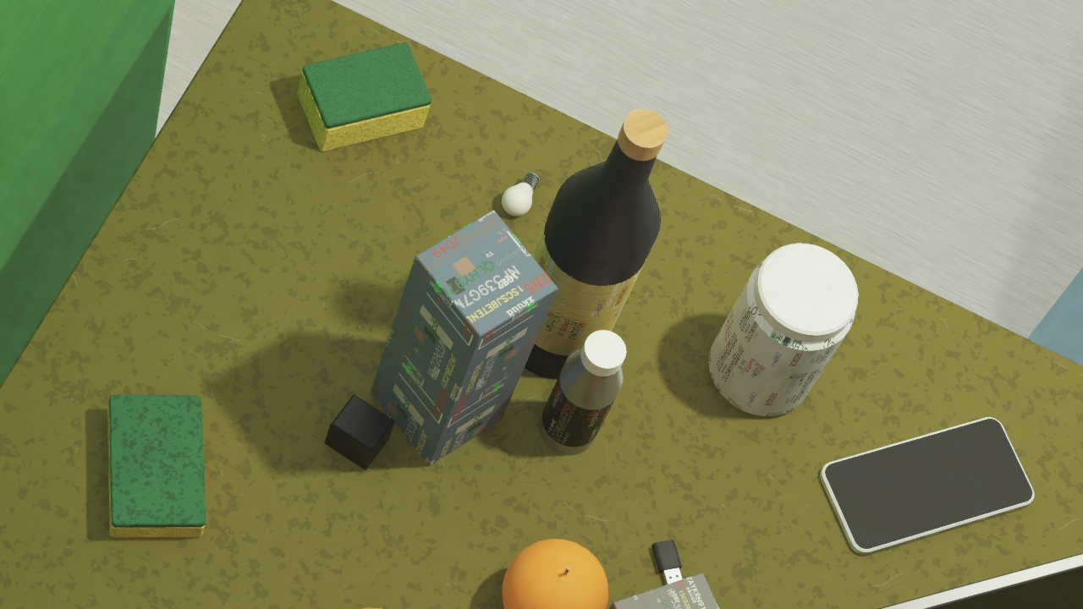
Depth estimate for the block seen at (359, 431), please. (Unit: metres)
about 1.97 meters
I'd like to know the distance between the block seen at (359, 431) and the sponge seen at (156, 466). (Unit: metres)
about 0.15 meters
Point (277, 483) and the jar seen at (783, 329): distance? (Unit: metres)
about 0.38 meters
